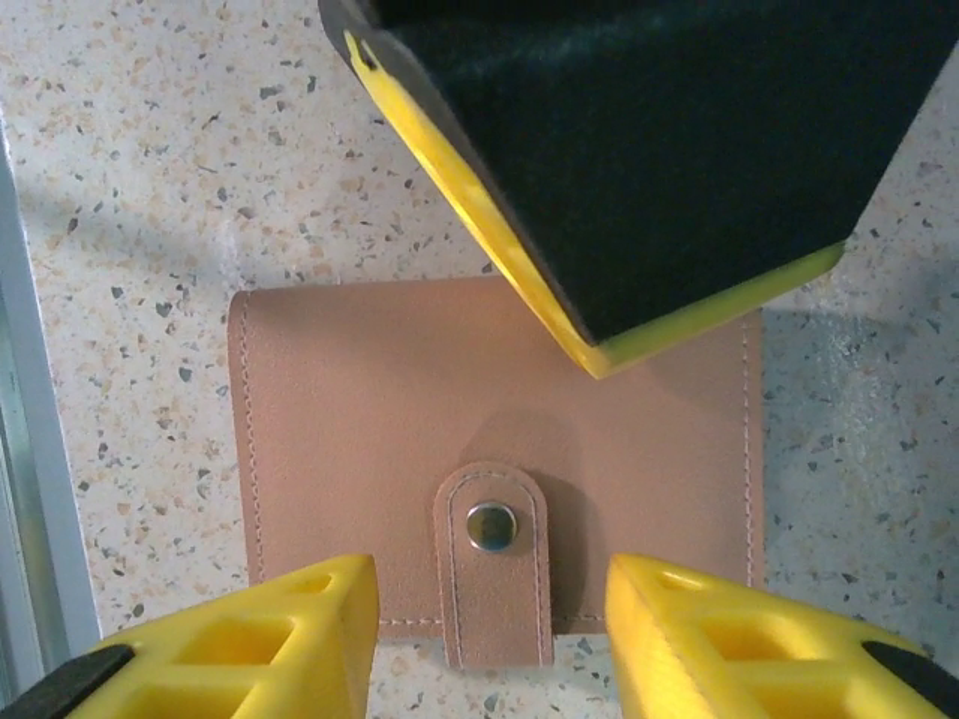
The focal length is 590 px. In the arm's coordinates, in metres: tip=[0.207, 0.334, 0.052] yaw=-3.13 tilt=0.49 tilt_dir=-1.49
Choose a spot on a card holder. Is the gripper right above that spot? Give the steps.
Card holder: pixel (390, 435)
Spot straight below the gripper: (493, 552)
Error right in the image ≈ -0.020 m
Error up in the image ≈ 0.022 m
Image right, in the arm's axes = (cos(yaw), sin(yaw)) = (cos(-3.13), sin(-3.13)) = (-1.000, -0.012)
Image up, in the arm's axes = (-sin(yaw), cos(yaw)) = (0.012, -1.000)
Move = error right × image right + error up × image up = -0.020 × (-1.000, -0.012) + 0.022 × (0.012, -1.000) = (0.020, -0.022) m
Goal = tip + move = (0.207, 0.334) + (0.020, -0.022) = (0.227, 0.312) m
Distance to move = √(0.020² + (-0.022)²) = 0.030 m
Lined up (within 0.02 m)? 0.030 ≥ 0.02, so no
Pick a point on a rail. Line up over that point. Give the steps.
Rail: pixel (21, 450)
Spot straight below the gripper: (493, 552)
Error right in the image ≈ -0.117 m
Error up in the image ≈ 0.017 m
Image right, in the arm's axes = (cos(yaw), sin(yaw)) = (cos(-3.13), sin(-3.13)) = (-1.000, -0.012)
Image up, in the arm's axes = (-sin(yaw), cos(yaw)) = (0.012, -1.000)
Move = error right × image right + error up × image up = -0.117 × (-1.000, -0.012) + 0.017 × (0.012, -1.000) = (0.117, -0.016) m
Goal = tip + move = (0.207, 0.334) + (0.117, -0.016) = (0.324, 0.318) m
Distance to move = √(0.117² + (-0.016)²) = 0.118 m
Lined up before the move (within 0.02 m)? 0.118 ≥ 0.02, so no
